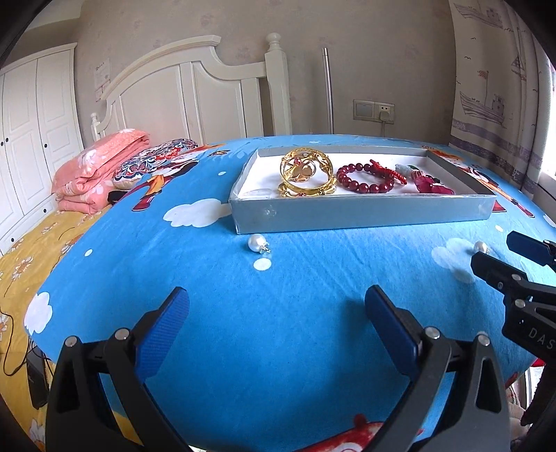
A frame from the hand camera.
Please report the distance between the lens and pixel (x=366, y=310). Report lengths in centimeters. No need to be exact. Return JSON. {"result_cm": 11}
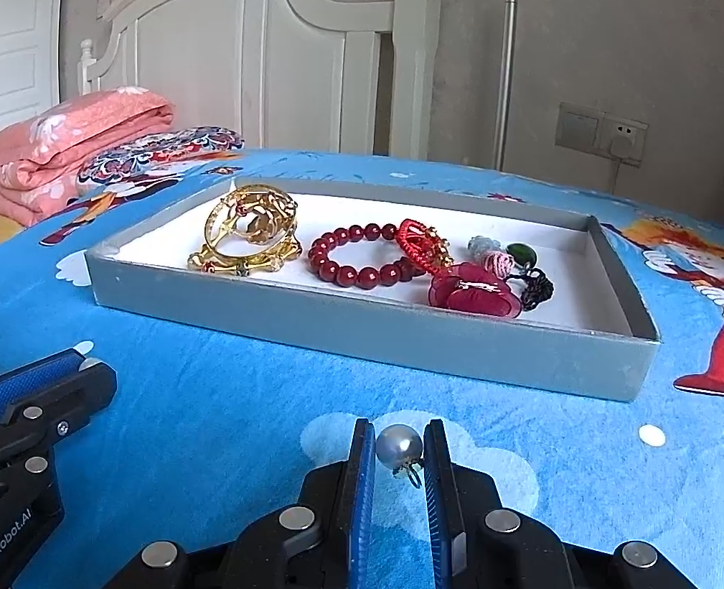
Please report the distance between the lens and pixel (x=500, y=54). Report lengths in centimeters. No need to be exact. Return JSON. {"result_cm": 76}
